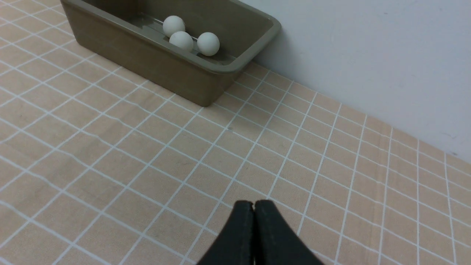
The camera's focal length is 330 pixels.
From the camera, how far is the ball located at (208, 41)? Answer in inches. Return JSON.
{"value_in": 22.4}
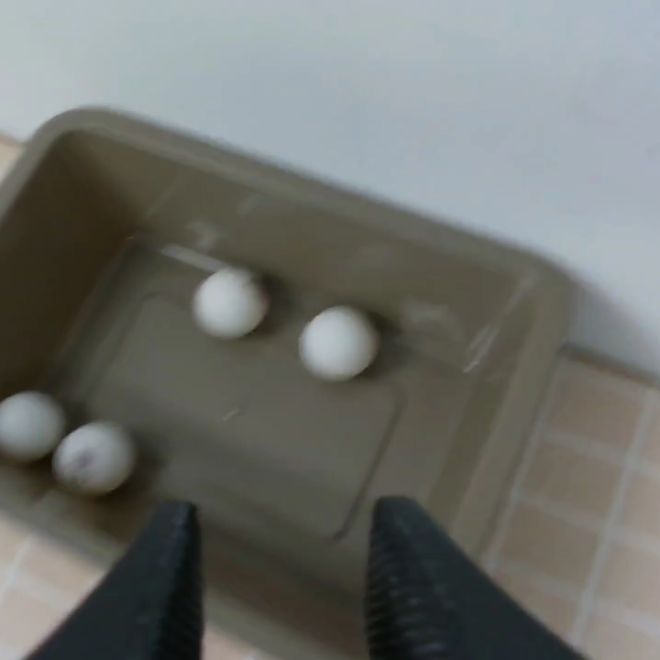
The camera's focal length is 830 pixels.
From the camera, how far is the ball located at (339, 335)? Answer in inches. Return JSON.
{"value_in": 17.5}
